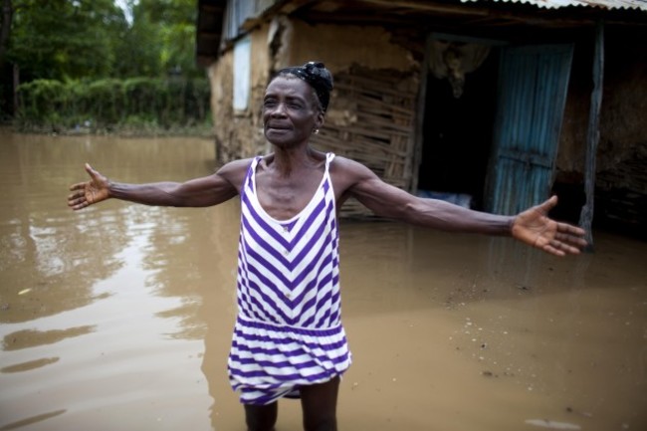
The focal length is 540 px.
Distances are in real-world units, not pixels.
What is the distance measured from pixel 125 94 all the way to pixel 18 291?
1546 cm

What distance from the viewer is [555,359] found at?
10.5 feet

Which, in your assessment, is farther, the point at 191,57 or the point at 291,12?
the point at 191,57

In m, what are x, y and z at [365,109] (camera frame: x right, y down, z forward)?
(0.50, -1.24, 6.29)

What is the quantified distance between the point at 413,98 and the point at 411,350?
3.86m

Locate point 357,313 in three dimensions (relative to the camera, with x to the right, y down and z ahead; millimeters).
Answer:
(243, 690, 3795)

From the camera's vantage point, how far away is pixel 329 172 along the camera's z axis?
1958 millimetres

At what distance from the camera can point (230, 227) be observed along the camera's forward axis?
240 inches

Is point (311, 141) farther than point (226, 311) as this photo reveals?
Yes

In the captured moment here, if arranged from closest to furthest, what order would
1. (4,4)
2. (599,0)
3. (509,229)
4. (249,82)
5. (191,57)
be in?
1. (509,229)
2. (599,0)
3. (249,82)
4. (4,4)
5. (191,57)

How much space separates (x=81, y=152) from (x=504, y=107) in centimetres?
964

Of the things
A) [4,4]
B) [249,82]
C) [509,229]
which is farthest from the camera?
[4,4]

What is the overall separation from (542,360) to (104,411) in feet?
7.99

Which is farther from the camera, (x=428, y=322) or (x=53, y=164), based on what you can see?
(x=53, y=164)

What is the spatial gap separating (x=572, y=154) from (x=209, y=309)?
5.17m

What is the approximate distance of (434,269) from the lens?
16.0ft

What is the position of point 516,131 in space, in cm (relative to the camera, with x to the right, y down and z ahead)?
(241, -105, 671)

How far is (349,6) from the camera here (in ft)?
17.7

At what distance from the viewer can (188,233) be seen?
18.9ft

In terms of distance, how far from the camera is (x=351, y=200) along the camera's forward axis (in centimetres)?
651

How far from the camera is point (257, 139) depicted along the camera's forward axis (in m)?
7.09

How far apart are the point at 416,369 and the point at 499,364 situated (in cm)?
50

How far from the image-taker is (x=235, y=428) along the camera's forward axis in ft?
8.15
